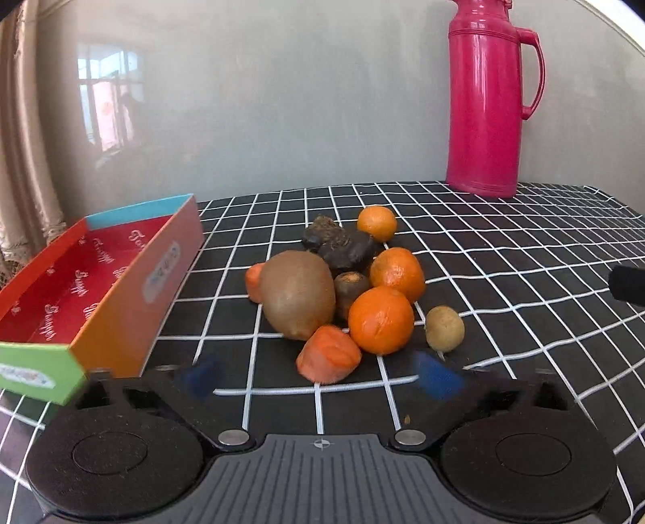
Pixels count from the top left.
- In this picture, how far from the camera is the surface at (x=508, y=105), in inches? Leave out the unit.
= 13.9
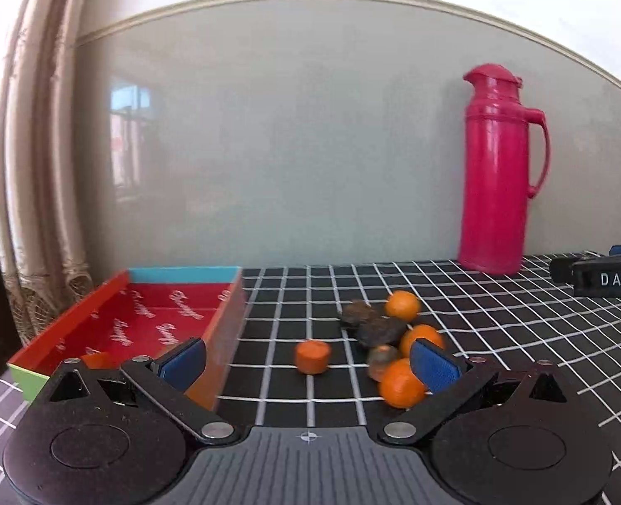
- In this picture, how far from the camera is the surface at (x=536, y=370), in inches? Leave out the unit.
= 3.0
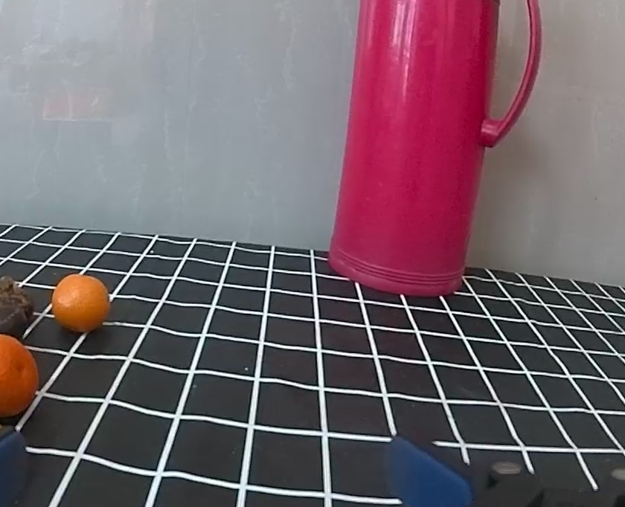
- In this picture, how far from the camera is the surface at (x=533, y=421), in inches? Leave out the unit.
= 12.7
